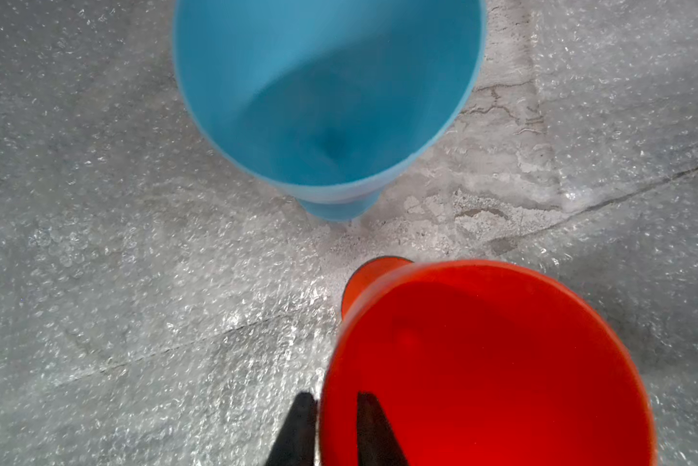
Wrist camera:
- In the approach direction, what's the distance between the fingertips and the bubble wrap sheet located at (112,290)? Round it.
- roughly 14 cm
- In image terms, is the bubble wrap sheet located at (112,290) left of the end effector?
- yep
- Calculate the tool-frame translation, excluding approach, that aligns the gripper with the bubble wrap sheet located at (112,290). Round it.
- 18 cm left; 6 cm down
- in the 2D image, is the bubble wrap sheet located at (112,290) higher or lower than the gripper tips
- higher
